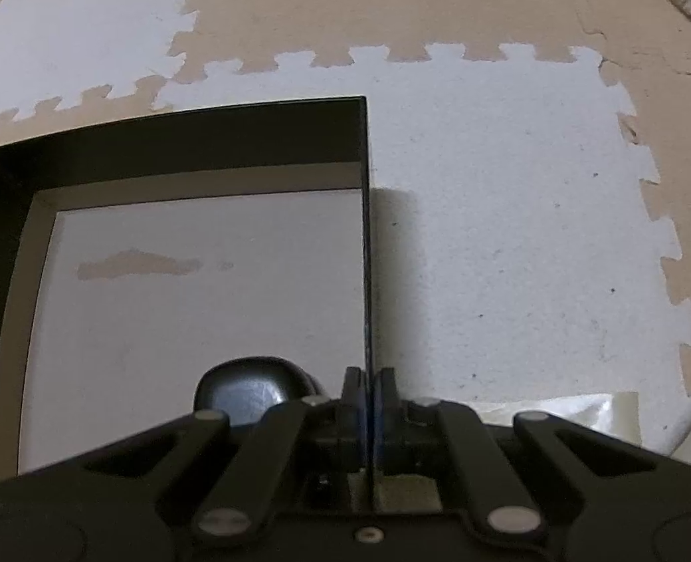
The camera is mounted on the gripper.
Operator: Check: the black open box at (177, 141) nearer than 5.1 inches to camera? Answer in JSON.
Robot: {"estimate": false}
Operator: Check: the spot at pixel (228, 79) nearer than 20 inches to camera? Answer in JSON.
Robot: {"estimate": true}
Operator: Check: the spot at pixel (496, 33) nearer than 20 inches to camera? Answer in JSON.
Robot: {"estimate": true}
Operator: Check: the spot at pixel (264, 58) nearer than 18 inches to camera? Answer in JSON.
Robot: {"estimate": true}
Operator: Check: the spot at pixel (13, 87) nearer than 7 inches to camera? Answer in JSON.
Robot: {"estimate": false}
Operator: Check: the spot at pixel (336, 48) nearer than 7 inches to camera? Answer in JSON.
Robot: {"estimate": false}
